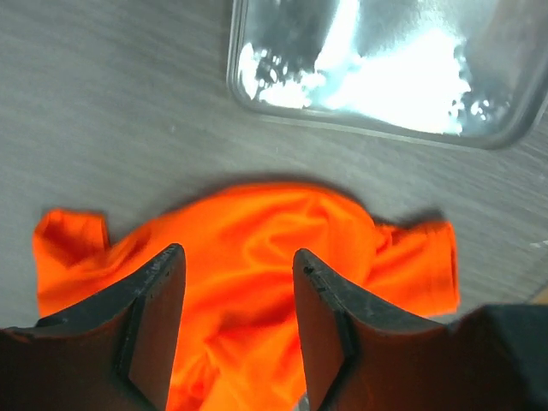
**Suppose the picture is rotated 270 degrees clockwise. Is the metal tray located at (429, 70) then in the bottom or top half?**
top

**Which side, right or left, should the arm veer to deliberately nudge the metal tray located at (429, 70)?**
right

